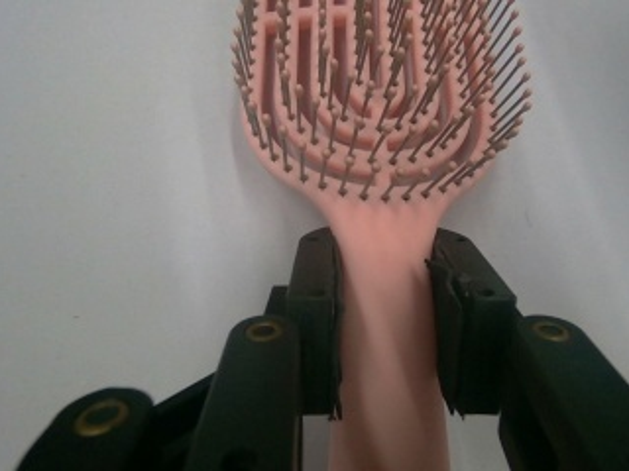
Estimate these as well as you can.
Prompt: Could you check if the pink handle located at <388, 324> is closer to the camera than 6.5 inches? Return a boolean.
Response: true

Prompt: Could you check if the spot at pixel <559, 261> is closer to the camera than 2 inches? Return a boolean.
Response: false

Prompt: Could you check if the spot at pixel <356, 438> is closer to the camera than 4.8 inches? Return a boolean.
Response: true

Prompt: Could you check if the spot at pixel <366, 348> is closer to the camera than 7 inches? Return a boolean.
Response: true

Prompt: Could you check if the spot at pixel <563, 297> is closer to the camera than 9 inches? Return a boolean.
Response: true

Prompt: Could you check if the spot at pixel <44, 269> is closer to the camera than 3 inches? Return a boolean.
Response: false

